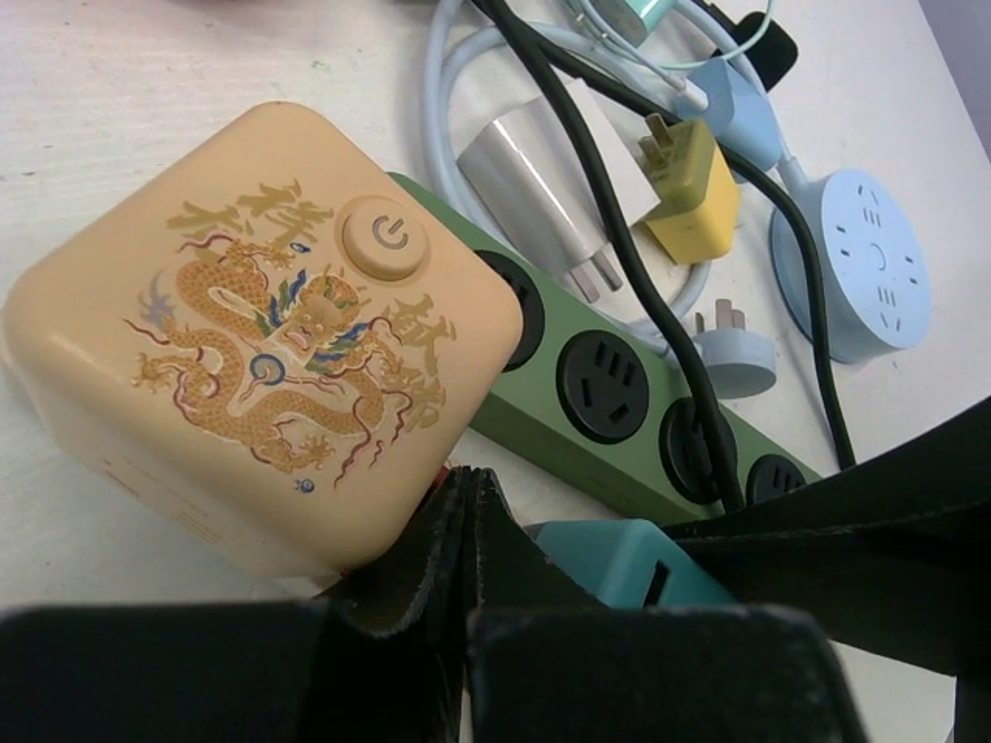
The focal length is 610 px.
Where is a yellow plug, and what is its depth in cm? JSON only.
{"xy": [692, 223], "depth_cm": 25.1}
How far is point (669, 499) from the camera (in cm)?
20.0
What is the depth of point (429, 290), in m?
0.093
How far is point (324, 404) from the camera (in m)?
0.081
